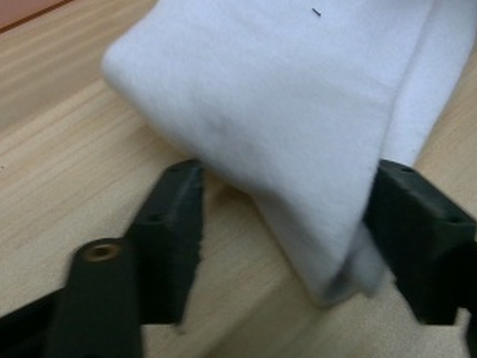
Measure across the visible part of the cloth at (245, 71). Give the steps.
Physical size ≈ 8.8 cm
Endpoints: (133, 28), (424, 142)
Size in the image = sqrt((424 - 133)^2 + (142 - 28)^2) = 313 px
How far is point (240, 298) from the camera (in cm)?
10.3
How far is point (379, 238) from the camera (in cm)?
8.5
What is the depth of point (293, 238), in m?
0.085
